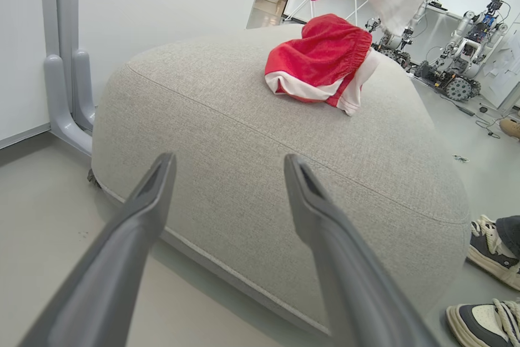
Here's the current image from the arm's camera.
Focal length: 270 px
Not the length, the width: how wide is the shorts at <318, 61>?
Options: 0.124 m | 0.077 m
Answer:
0.124 m
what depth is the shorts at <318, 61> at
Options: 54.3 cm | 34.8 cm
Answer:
34.8 cm
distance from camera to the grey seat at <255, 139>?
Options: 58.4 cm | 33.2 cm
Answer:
33.2 cm
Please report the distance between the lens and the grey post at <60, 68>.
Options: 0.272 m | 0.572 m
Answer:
0.572 m
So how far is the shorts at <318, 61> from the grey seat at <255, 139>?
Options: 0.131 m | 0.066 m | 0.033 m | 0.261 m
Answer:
0.131 m
